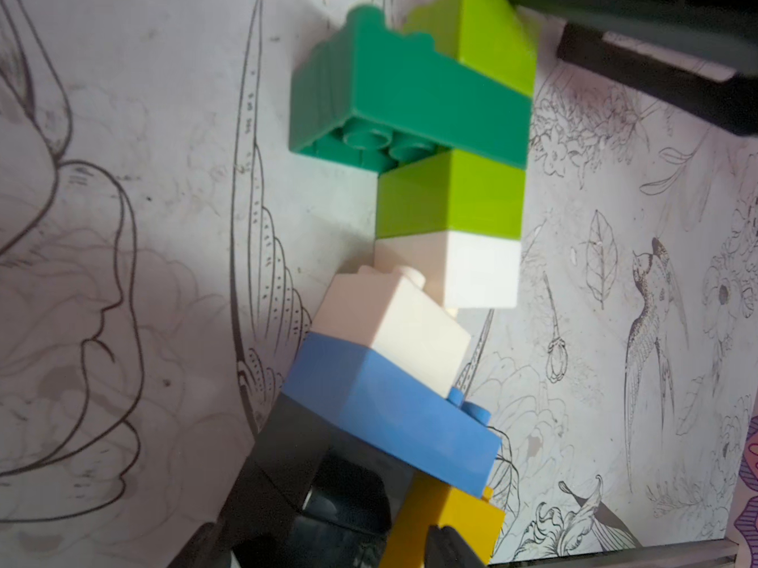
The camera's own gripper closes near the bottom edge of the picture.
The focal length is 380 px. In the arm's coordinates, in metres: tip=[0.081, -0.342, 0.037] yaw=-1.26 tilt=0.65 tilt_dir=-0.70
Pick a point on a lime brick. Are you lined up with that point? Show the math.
Lime brick: at (456, 191)
Going straight down, the gripper lands at: (331, 546)
Offset right in the picture ≈ 0.037 m
Offset up in the picture ≈ 0.084 m
Picture right, in the arm's axes = (cos(yaw), sin(yaw)) = (cos(-1.26), sin(-1.26)) = (0.306, -0.952)
Picture up, in the arm's axes = (-sin(yaw), cos(yaw)) = (0.952, 0.306)
Move = offset right * picture right + offset up * picture up = 0.037 * (0.306, -0.952) + 0.084 * (0.952, 0.306) = (0.091, -0.010) m
Goal = tip + move = (0.081, -0.342) + (0.091, -0.010) = (0.172, -0.352) m
Length of the move = sqrt(0.091^2 + (-0.010)^2) = 0.092 m
Lined up (within 0.02 m)? 0.092 >= 0.02, so no
